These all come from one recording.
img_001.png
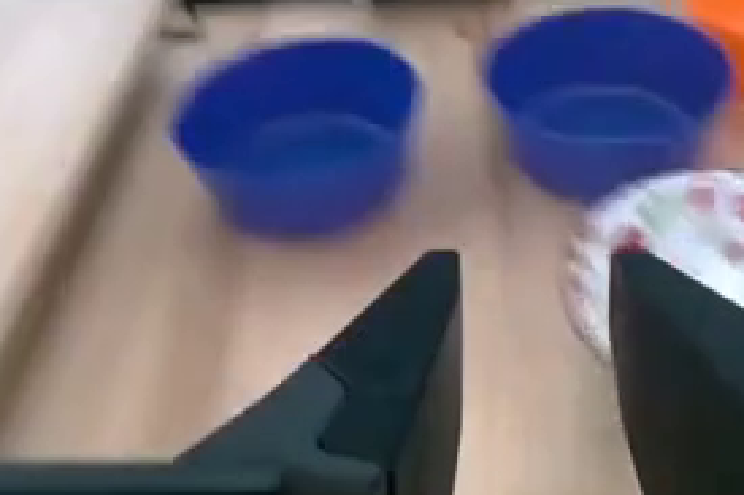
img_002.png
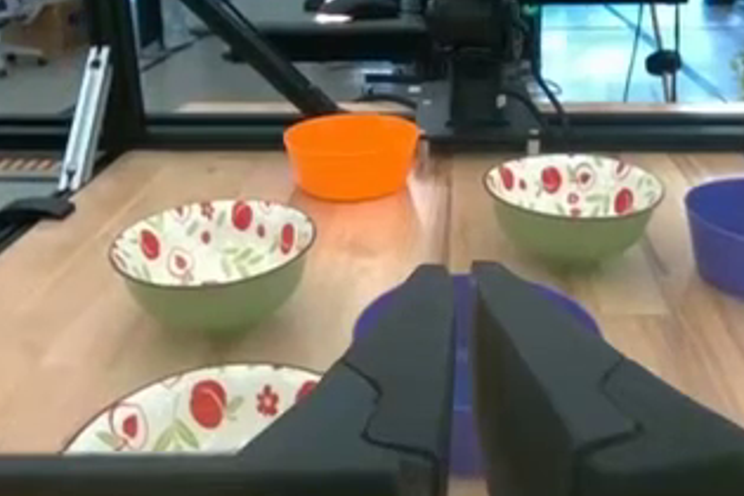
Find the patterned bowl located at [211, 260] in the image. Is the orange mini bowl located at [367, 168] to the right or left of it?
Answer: right
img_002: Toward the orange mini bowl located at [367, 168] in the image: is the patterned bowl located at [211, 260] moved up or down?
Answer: up
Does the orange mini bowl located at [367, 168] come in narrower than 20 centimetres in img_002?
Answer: yes
